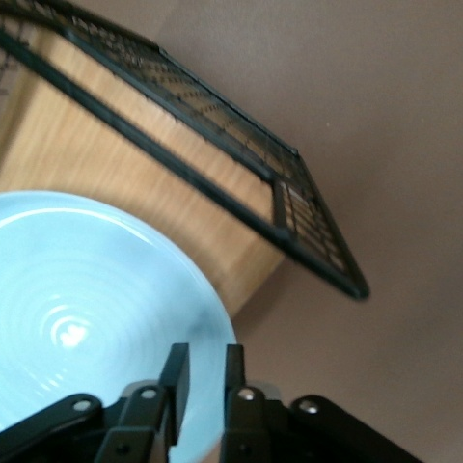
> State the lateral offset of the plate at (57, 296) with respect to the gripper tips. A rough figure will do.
3 inches to the left
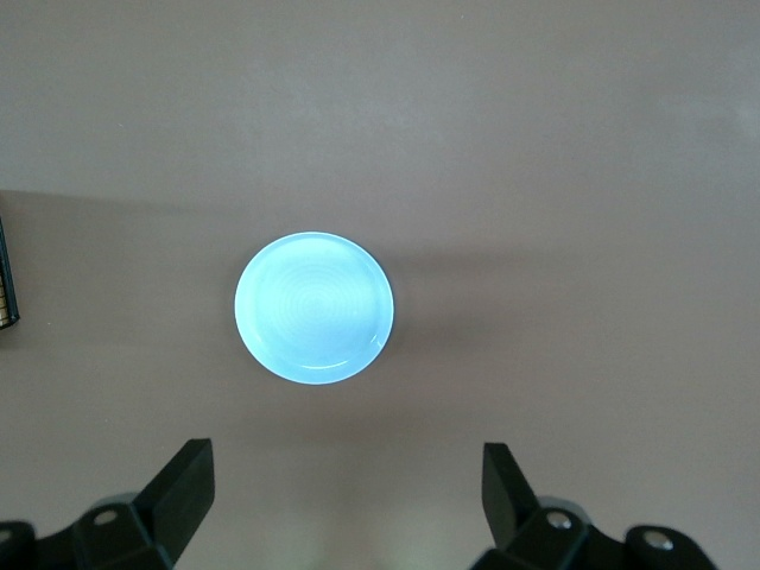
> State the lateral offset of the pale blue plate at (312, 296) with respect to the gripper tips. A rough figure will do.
3 inches to the left
